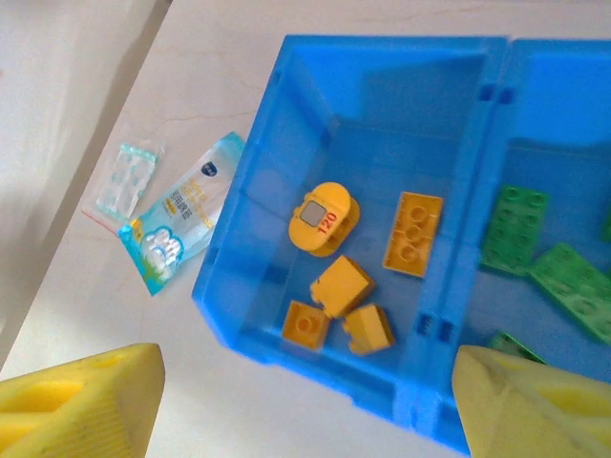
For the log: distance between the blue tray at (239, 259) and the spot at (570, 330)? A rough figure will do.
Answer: ~24 cm
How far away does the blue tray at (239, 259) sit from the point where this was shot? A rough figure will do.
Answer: Its depth is about 27 cm.
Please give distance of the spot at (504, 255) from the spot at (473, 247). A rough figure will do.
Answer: About 9 cm apart.
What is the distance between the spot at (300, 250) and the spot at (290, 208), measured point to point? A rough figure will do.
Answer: Estimated: 5 cm.
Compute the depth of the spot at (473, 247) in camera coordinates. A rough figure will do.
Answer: Around 19 cm.
